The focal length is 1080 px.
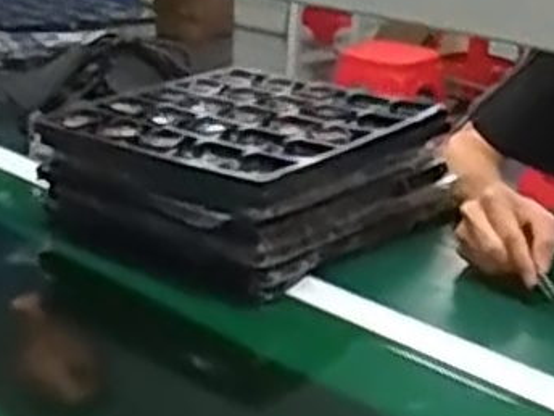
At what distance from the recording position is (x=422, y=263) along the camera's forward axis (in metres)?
1.130

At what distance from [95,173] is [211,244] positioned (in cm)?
18.4

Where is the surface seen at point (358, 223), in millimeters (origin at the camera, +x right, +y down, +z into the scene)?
(80, 15, 1060)

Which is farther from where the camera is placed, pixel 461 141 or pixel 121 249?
pixel 461 141

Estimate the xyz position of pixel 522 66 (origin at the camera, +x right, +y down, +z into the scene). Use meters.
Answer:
(0.294, -0.169, 1.296)

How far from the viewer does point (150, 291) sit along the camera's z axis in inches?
39.60

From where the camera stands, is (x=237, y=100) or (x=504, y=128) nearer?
(x=237, y=100)

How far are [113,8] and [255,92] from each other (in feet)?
1.708

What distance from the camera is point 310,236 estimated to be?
99.7cm

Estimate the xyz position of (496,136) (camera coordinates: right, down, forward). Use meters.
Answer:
(0.271, -0.089, 1.337)

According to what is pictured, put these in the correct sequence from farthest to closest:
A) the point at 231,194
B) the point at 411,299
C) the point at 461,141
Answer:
1. the point at 461,141
2. the point at 411,299
3. the point at 231,194

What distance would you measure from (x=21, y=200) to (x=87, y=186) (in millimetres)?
410

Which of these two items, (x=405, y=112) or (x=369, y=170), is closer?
(x=369, y=170)

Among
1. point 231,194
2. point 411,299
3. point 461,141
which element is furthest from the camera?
point 461,141

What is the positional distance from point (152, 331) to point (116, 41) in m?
0.446

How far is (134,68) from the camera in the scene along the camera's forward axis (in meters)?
1.354

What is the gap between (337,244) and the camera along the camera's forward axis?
1.040 meters

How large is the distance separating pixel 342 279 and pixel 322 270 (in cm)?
2.8

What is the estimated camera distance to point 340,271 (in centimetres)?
103.6

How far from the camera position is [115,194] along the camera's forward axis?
1.050m

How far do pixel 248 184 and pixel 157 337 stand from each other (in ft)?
0.634

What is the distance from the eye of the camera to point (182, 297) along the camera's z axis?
0.999m

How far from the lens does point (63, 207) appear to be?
3.600ft
